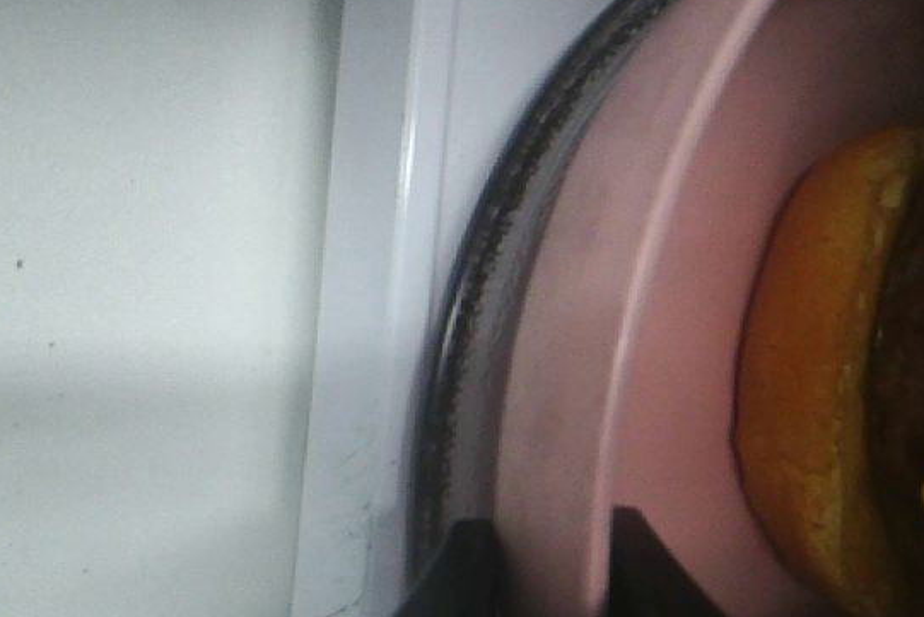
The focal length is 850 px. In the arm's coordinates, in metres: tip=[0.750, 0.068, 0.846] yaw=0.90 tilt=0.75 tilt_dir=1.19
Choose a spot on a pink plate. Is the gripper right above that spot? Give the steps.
Pink plate: at (760, 72)
Going straight down, the gripper lands at: (294, 466)
Offset right in the picture ≈ 0.064 m
Offset up in the picture ≈ 0.076 m
Picture right, in the arm's axes = (cos(yaw), sin(yaw)) = (cos(0.90), sin(0.90)) = (0.622, 0.783)
Picture up, in the arm's axes = (-sin(yaw), cos(yaw)) = (-0.783, 0.622)
Move = offset right × picture right + offset up × picture up = 0.064 × (0.622, 0.783) + 0.076 × (-0.783, 0.622) = (-0.020, 0.097) m
Goal = tip + move = (0.750, 0.068) + (-0.020, 0.097) = (0.730, 0.165) m
Length of the move = √((-0.020)² + 0.097²) = 0.099 m
Lined up (within 0.02 m)? 0.099 ≥ 0.02, so no
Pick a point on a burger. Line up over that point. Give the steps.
Burger: at (904, 431)
Going straight down, the gripper lands at: (294, 466)
Offset right in the picture ≈ 0.075 m
Offset up in the picture ≈ 0.012 m
Picture right, in the arm's axes = (cos(yaw), sin(yaw)) = (cos(0.90), sin(0.90)) = (0.622, 0.783)
Picture up, in the arm's axes = (-sin(yaw), cos(yaw)) = (-0.783, 0.622)
Move = offset right × picture right + offset up × picture up = 0.075 × (0.622, 0.783) + 0.012 × (-0.783, 0.622) = (0.037, 0.066) m
Goal = tip + move = (0.750, 0.068) + (0.037, 0.066) = (0.787, 0.134) m
Length of the move = √(0.037² + 0.066²) = 0.076 m
Lined up before moving (within 0.02 m)? 0.076 ≥ 0.02, so no
